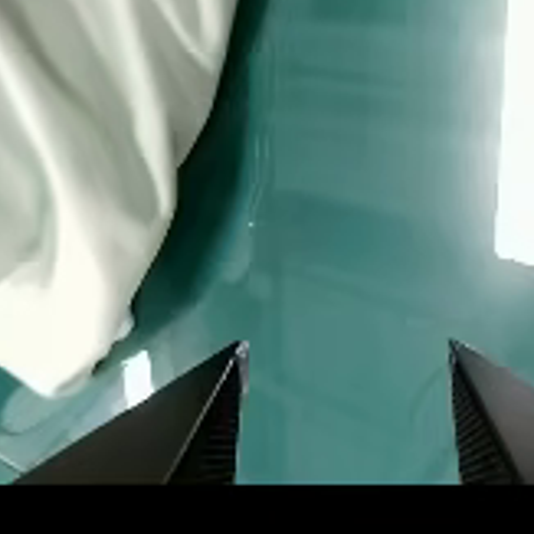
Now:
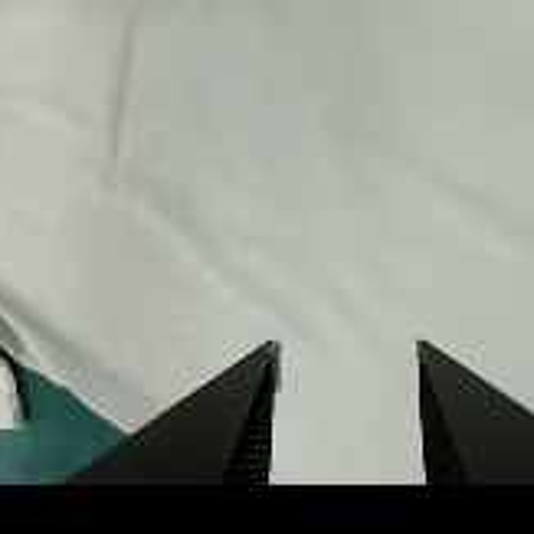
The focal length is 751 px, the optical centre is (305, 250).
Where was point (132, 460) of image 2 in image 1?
on the gripper
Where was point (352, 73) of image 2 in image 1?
out of view
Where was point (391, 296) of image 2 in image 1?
[479, 69]
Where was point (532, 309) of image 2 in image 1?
out of view
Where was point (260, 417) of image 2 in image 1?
on the gripper
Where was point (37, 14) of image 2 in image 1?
out of view
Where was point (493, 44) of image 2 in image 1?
out of view
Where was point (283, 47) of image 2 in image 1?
out of view
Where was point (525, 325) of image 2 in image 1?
out of view
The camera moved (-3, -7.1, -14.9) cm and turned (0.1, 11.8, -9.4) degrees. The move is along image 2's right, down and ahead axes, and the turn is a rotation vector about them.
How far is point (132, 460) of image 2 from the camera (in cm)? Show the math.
In image 1: it moves with the camera, so can't triangulate
Depth by eye ≈ 11.1 cm
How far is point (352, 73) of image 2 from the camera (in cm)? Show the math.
In image 1: out of view, so can't triangulate
Depth by eye ≈ 36.0 cm
